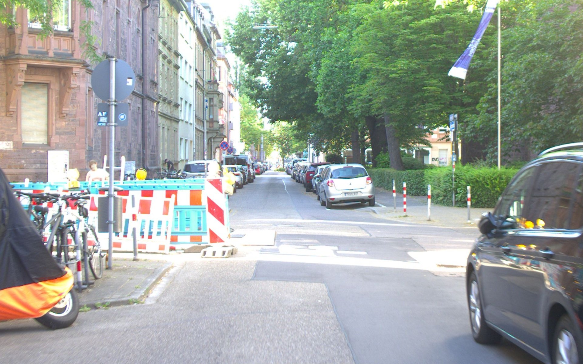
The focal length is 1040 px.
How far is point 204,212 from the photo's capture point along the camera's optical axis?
16.9m

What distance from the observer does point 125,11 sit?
139 ft

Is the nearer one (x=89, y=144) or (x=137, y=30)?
(x=89, y=144)

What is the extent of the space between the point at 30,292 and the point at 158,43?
42946mm

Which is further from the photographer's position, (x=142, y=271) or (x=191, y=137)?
(x=191, y=137)

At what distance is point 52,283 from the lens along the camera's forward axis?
30.9 ft

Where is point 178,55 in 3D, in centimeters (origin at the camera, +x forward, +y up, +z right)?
(6311, 742, -670)

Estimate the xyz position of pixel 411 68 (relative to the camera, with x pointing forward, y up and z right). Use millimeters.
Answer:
(41230, 4333, 4830)

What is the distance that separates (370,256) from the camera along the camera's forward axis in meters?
16.8

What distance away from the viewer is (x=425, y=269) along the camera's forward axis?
1530cm

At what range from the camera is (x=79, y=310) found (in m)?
9.55

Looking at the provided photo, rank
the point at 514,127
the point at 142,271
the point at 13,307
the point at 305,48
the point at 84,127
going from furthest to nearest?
1. the point at 305,48
2. the point at 514,127
3. the point at 84,127
4. the point at 142,271
5. the point at 13,307

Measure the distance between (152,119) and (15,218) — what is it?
41790mm

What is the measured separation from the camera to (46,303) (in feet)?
30.5

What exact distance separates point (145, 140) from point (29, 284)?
39494mm

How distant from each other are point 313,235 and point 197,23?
56710 mm

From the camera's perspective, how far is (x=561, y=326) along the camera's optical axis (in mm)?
6391

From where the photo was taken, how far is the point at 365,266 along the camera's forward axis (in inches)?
603

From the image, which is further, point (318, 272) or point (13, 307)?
point (318, 272)

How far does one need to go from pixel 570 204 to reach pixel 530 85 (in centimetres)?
2815

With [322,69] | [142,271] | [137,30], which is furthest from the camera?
[322,69]

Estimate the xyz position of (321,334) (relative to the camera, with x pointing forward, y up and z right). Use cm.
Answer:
(933, -139, 29)

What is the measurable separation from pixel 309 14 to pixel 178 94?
1436 centimetres
